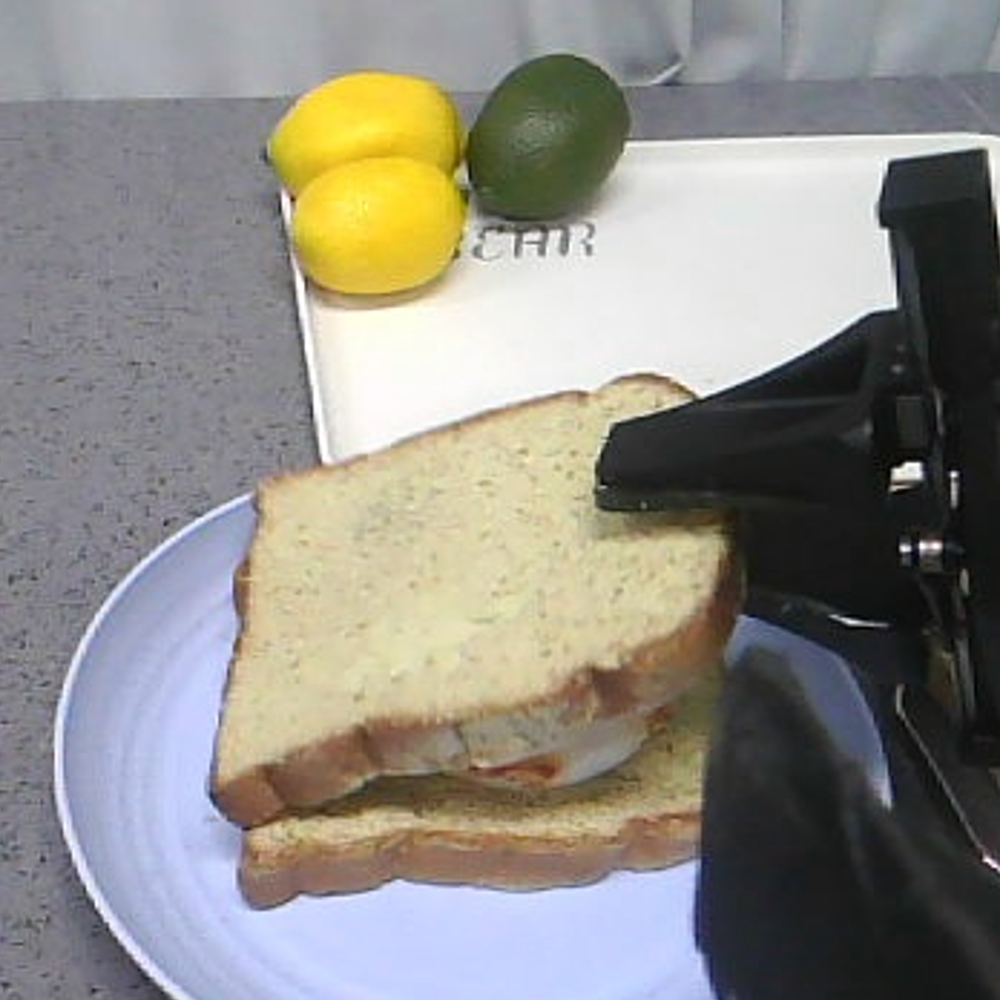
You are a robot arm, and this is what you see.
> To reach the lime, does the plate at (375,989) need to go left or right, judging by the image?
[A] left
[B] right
[B]
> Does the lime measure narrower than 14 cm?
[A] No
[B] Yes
[B]
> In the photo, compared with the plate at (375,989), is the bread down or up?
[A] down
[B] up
[B]
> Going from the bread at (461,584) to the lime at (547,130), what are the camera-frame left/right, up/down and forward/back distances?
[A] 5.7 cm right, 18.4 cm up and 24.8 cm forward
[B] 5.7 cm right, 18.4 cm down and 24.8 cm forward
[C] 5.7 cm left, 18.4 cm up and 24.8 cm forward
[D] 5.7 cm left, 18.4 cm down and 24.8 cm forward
[A]
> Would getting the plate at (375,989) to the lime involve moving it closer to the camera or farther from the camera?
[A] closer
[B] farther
[B]
